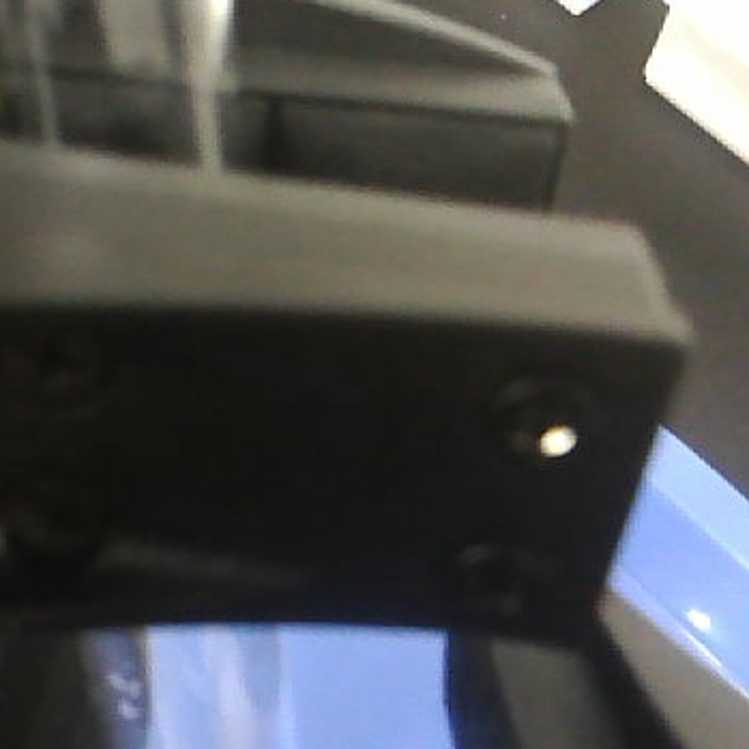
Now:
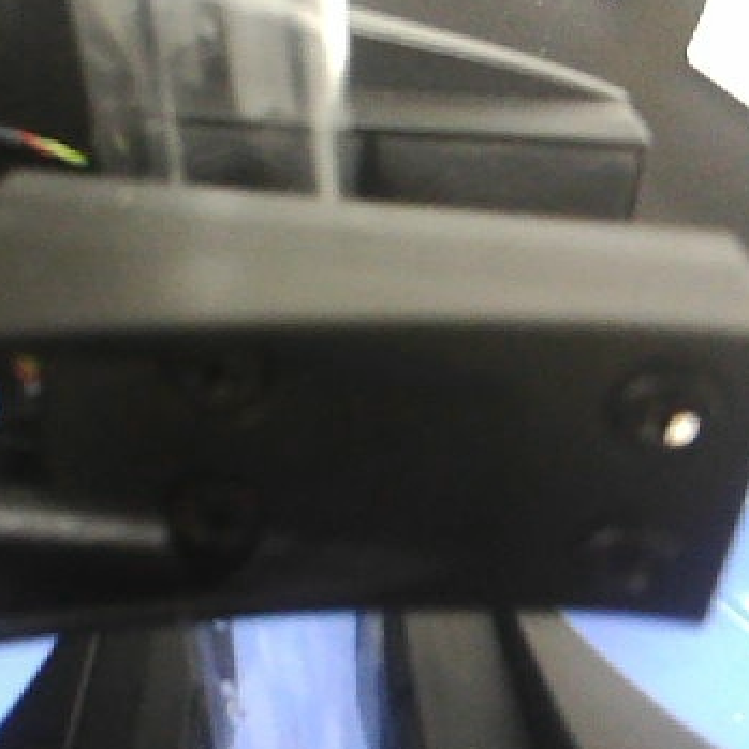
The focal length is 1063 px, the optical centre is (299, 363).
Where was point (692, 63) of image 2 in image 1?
[648, 81]
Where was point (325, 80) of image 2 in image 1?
moved
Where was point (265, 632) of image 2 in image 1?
hidden
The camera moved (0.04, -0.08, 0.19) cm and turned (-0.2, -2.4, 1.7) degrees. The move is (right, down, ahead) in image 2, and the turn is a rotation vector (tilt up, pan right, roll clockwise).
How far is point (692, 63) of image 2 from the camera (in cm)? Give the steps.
In image 1: (648, 81)
Lens distortion: small
With the camera's turn undone = (648, 81) rotated by (0.2, 2.4, -1.7) degrees = (690, 62)
Parallax in x = 690 - 692 = -2 px, too small to triangulate
Estimated depth ≈ 33.3 cm
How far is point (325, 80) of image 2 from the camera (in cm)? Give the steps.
In image 1: it moved, so can't triangulate
Estimated depth ≈ 8.1 cm
